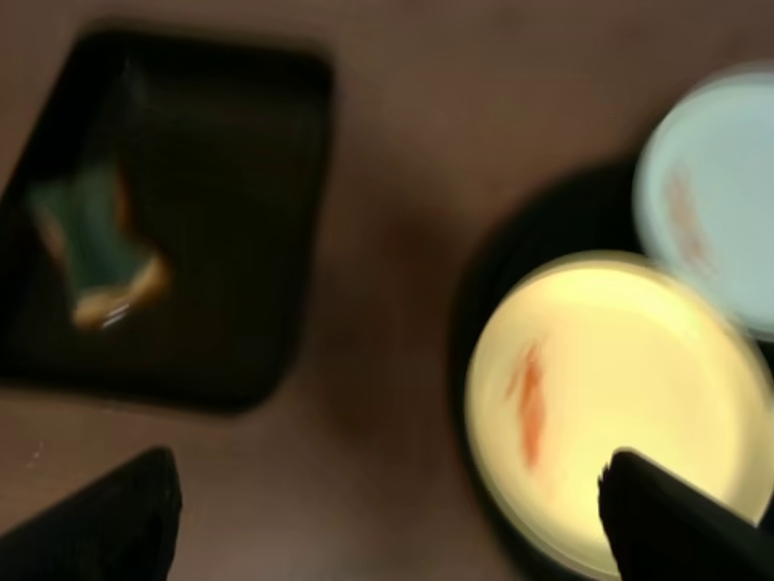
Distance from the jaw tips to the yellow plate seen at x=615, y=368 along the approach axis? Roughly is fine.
Roughly 8 in
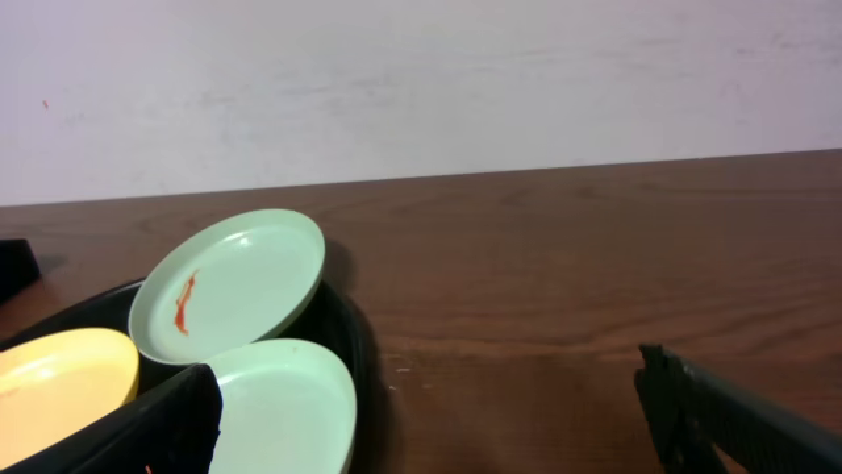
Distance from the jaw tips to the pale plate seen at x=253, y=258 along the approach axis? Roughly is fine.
Roughly 12 in
